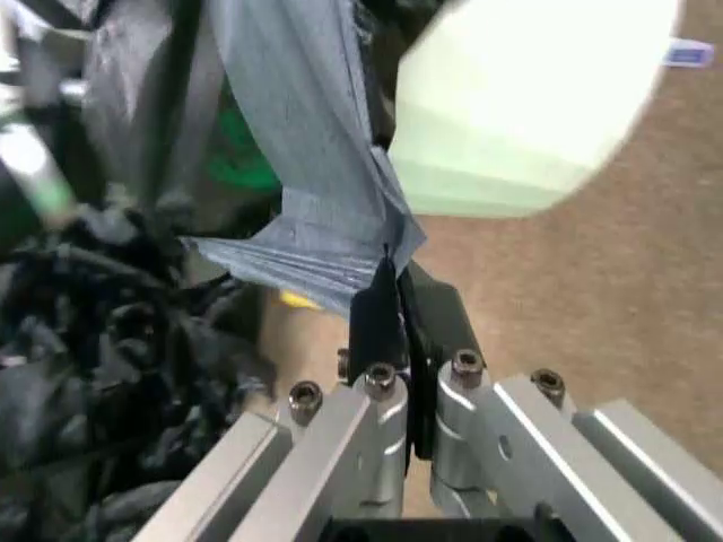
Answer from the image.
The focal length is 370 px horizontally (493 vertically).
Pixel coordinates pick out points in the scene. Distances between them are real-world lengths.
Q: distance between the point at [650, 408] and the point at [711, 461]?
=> From the point at [650, 408] to the point at [711, 461] it is 4.7 centimeters.
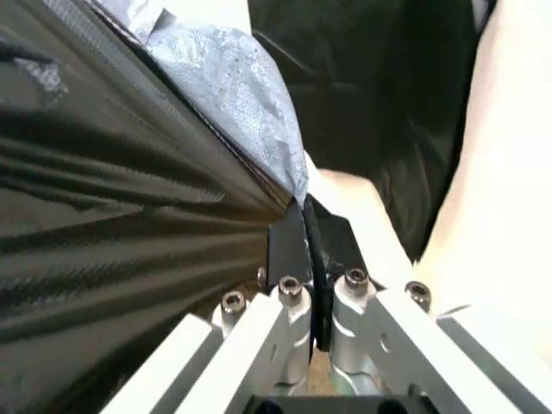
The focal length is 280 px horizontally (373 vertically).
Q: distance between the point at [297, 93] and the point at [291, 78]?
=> From the point at [297, 93] to the point at [291, 78] it is 1.9 centimeters.
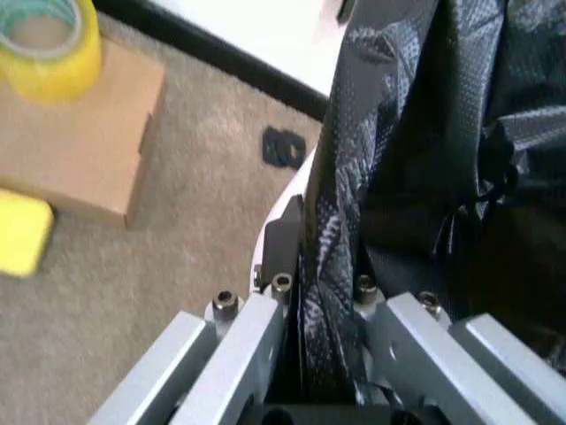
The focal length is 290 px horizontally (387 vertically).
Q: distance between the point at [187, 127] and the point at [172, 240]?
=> From the point at [187, 127] to the point at [172, 240] it is 14.8 centimeters.
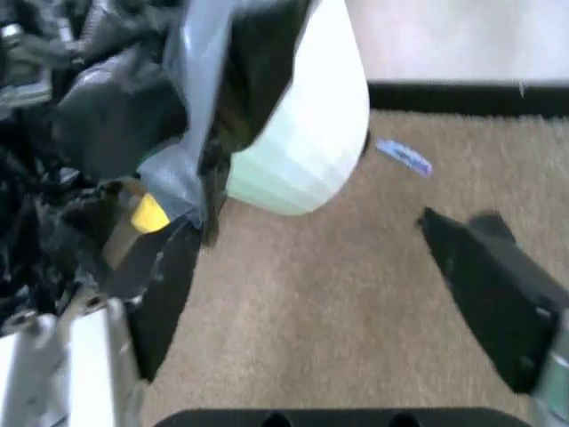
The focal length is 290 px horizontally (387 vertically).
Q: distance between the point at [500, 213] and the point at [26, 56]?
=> From the point at [500, 213] to the point at [26, 56] it is 58.1 centimeters.
